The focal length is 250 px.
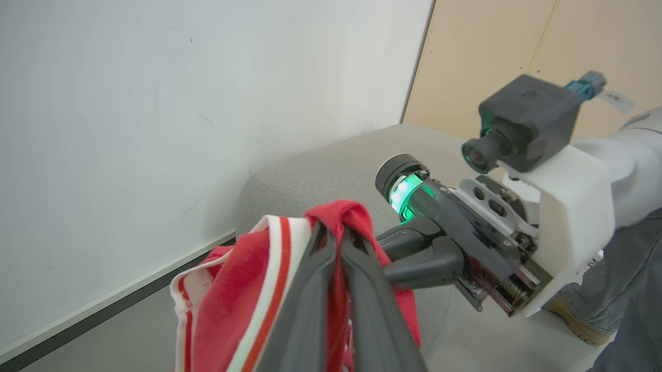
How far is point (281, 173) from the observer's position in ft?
2.026

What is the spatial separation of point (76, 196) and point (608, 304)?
122.7cm

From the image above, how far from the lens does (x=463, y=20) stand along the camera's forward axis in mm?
1340

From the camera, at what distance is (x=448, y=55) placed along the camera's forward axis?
143.9 cm

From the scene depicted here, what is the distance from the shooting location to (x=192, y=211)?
66.8 centimetres

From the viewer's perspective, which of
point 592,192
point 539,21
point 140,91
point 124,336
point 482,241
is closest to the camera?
point 592,192

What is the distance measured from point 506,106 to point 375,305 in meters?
0.107

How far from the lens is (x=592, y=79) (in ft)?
0.375

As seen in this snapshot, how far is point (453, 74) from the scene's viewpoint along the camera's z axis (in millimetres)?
1463

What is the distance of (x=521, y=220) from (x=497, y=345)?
736 mm

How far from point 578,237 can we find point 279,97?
779mm

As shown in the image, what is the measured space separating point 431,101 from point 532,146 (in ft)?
5.504

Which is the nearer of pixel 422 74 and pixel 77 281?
pixel 77 281

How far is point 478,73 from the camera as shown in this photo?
4.596ft

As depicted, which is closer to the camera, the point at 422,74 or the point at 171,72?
the point at 171,72

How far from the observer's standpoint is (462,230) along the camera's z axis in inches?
6.12

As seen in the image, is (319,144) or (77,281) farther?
(319,144)

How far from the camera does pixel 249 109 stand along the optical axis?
691 mm

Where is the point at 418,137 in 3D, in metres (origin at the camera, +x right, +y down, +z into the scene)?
(0.354, -0.247, 1.030)

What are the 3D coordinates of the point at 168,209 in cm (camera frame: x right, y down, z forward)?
(-39.9, 3.0, 61.0)

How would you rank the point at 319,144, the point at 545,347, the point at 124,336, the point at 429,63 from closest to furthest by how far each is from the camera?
the point at 124,336 → the point at 545,347 → the point at 319,144 → the point at 429,63

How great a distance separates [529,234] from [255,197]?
54.8cm

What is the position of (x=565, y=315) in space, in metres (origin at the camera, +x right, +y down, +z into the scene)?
(0.711, 0.362, 0.735)
